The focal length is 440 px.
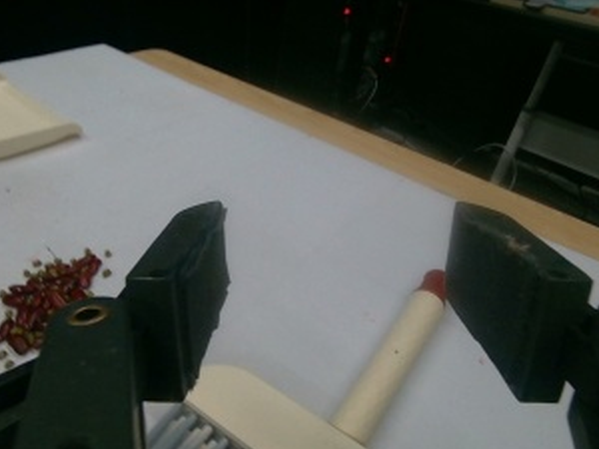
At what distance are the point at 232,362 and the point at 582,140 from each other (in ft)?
5.165

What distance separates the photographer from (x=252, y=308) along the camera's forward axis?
283 mm

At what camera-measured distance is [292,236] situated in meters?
0.344

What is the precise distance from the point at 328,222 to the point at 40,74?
0.433 m

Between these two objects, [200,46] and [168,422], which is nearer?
[168,422]

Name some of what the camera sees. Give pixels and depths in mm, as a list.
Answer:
- brush (388, 362): 259 mm

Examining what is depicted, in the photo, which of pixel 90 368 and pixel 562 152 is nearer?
pixel 90 368

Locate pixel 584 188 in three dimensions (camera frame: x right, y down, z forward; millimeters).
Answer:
(1063, -134, 1601)

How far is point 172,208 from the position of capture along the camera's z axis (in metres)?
0.357

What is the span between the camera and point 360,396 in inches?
9.44

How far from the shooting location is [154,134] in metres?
0.453

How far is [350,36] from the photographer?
1734 mm

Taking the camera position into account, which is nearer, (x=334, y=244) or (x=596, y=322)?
(x=596, y=322)

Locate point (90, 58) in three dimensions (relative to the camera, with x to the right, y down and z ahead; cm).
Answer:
(-29.0, -23.1, 60.0)

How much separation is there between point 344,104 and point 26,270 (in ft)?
5.635

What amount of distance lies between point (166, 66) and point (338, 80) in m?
1.188

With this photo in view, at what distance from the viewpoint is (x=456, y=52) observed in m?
1.679

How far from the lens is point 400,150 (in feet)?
1.686
